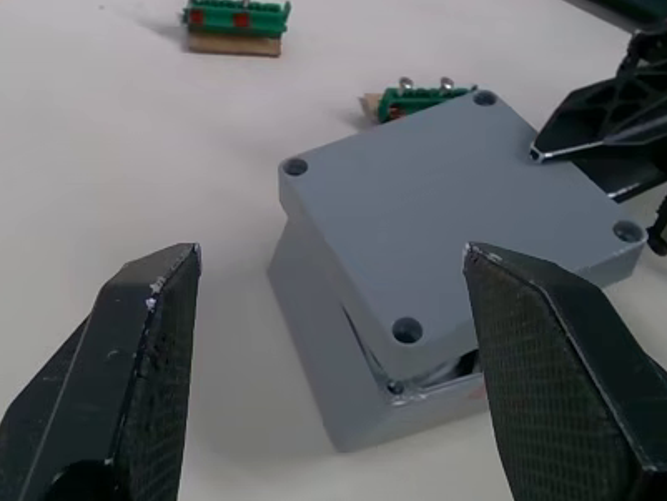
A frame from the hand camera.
The distance from the camera to the flat grey lid at [453, 205] is 180 millimeters.
Between the point at [44, 456] and the point at [341, 128], the more distant from the lens is the point at [341, 128].
In this image, the depth of the point at [170, 406] is roughly 75 millimeters.
